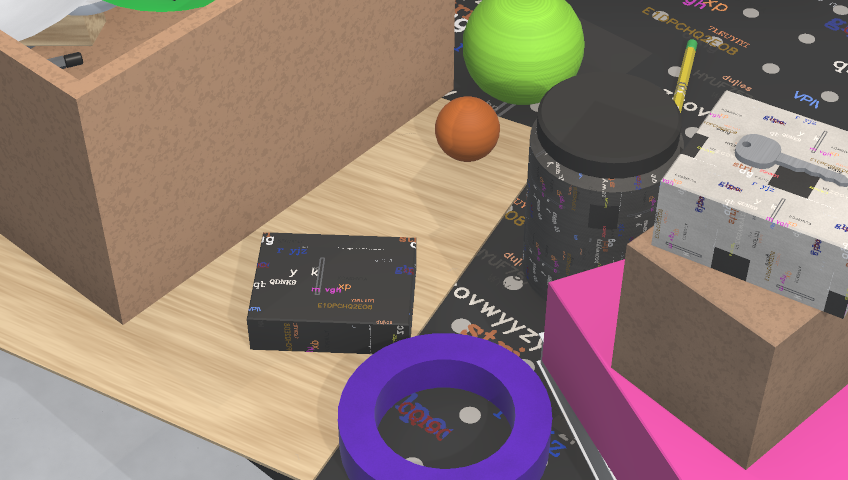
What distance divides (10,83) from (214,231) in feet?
0.525

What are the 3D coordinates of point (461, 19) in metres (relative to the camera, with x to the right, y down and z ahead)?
(0.028, -0.164, 1.109)

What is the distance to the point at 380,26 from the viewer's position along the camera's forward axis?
0.942m

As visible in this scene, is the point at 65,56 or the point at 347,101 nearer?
the point at 347,101

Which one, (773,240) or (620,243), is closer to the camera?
(773,240)

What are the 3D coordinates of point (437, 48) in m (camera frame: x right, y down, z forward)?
(0.009, -0.129, 1.005)

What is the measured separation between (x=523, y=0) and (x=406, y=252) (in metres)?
0.212

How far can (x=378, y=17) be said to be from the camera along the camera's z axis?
3.071ft

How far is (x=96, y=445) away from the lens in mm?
1657

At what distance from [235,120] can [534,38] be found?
0.726 ft

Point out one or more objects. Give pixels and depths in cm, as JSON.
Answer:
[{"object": "key", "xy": [772, 155], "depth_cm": 66.1}, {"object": "ball", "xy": [467, 129], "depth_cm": 95.9}]

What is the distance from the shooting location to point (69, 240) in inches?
34.27

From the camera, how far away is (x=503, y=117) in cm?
102.7

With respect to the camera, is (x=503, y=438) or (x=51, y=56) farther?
(x=51, y=56)

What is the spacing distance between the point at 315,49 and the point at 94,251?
0.179m

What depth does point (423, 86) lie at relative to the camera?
1.014m

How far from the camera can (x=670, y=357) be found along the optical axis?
2.300 feet

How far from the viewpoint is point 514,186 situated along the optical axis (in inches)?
38.26
